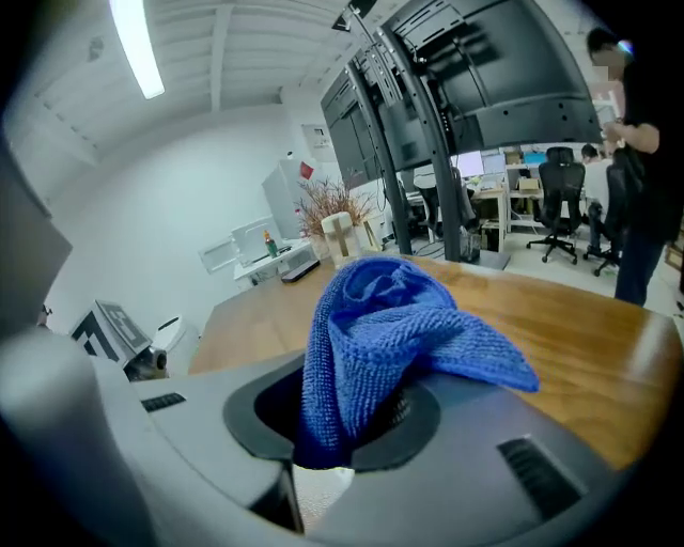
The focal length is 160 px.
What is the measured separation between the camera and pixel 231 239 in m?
1.288

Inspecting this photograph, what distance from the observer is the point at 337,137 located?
82.3cm

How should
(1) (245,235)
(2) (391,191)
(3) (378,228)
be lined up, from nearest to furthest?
(2) (391,191)
(1) (245,235)
(3) (378,228)

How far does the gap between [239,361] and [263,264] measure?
741mm

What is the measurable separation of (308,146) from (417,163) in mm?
1886

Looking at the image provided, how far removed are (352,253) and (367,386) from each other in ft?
0.959

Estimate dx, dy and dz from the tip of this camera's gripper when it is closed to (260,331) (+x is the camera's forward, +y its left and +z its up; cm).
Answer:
(20.2, 16.0, -7.3)

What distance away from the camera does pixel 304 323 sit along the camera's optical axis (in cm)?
29.5

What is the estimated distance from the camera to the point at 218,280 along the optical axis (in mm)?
1664

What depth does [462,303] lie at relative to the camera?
20.6 cm

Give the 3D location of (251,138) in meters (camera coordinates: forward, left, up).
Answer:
(1.495, 1.077, 1.644)

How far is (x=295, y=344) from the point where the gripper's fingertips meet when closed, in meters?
0.168

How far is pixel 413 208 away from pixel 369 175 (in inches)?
77.71

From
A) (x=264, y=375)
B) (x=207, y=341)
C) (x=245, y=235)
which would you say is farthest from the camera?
(x=245, y=235)

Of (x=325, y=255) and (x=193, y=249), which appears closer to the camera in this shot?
(x=325, y=255)

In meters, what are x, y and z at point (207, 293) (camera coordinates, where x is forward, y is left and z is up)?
(1.616, 1.580, -0.255)

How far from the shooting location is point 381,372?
0.204ft

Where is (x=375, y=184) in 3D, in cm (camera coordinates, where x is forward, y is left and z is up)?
(232.3, -56.9, 138.3)

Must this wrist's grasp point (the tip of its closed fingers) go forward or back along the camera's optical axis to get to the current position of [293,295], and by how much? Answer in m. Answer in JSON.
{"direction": "forward", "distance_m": 0.315}

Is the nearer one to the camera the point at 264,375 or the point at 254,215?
the point at 264,375

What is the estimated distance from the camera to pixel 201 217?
1.448 meters

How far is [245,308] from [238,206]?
1.714m

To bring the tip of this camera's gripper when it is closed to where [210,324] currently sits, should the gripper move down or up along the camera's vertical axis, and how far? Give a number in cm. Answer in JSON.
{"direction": "down", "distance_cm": 10.5}

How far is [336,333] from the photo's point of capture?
7.2 centimetres

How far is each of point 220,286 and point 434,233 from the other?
256.3cm

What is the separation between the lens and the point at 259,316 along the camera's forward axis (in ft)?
1.210

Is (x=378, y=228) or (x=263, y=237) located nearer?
(x=263, y=237)
